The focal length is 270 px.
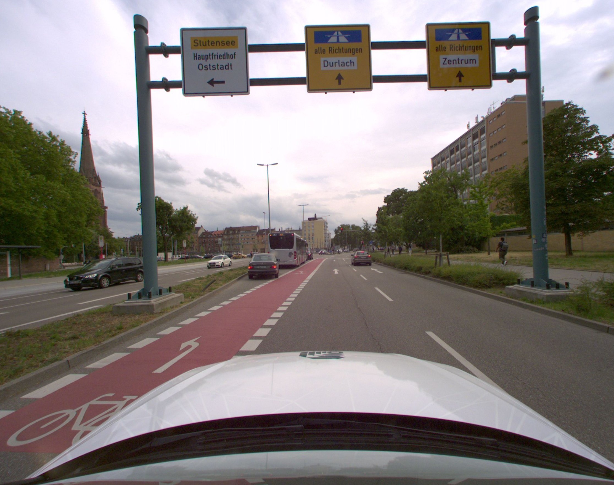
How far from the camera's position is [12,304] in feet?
36.2

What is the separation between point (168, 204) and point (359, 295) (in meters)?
43.5

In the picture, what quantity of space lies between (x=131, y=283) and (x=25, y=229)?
72.1 feet

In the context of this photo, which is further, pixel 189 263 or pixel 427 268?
pixel 189 263

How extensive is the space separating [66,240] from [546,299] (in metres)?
57.3

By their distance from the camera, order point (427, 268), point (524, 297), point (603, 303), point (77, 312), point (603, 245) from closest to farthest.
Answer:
point (603, 303) < point (524, 297) < point (77, 312) < point (427, 268) < point (603, 245)

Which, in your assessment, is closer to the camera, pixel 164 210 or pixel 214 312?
pixel 214 312

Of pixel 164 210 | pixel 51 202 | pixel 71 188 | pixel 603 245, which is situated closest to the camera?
pixel 603 245

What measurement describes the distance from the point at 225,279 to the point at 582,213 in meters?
23.2

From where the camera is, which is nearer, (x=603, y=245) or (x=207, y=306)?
(x=207, y=306)

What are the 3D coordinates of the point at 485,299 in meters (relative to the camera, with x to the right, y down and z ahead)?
(5.23, 1.65, 7.58)

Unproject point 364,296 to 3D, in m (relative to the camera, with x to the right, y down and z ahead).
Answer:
(1.90, 1.76, 8.72)

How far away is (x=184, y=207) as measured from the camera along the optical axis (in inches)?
1852

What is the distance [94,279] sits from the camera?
1477cm

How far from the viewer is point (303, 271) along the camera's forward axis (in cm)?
1987

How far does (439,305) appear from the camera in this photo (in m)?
6.98

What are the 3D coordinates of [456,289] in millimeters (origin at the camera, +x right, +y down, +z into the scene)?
(5447, 1696, 9448)

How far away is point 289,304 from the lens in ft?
25.6

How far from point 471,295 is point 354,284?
466 cm

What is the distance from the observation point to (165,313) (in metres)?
6.49

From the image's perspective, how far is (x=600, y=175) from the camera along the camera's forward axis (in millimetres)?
17728

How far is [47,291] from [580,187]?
34.7 meters

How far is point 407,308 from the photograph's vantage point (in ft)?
22.2
